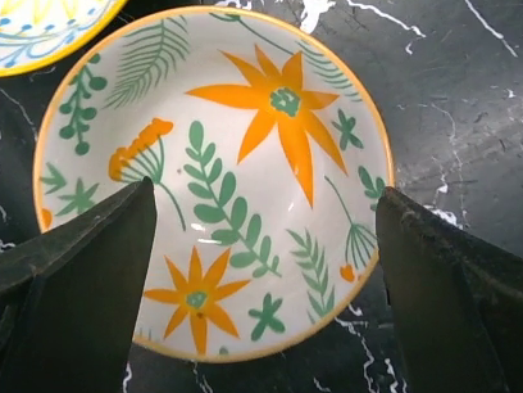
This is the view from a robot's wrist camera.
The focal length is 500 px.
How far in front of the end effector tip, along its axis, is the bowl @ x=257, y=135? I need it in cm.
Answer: 5.3
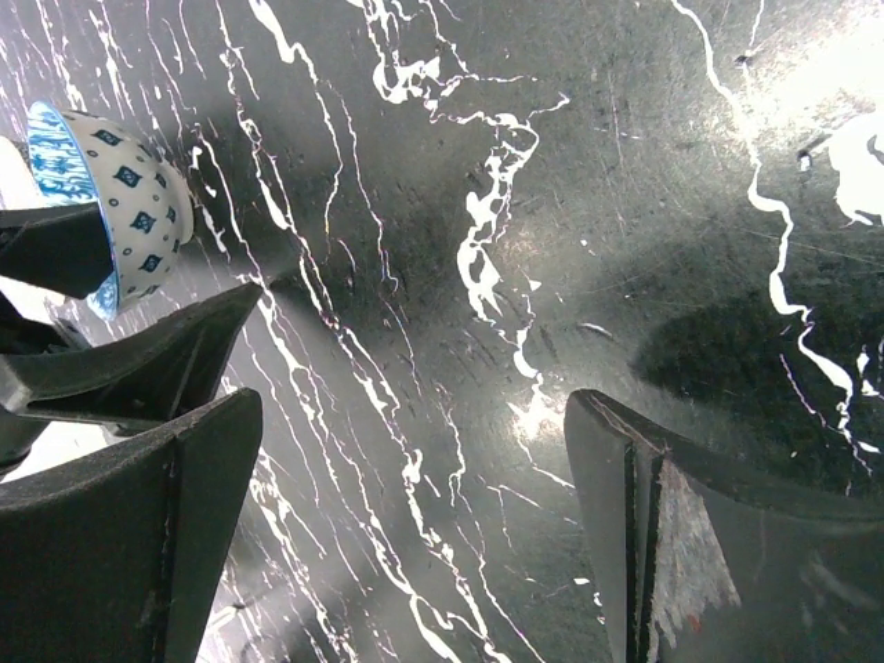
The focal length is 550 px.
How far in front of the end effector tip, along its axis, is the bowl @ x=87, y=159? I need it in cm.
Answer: 14.8
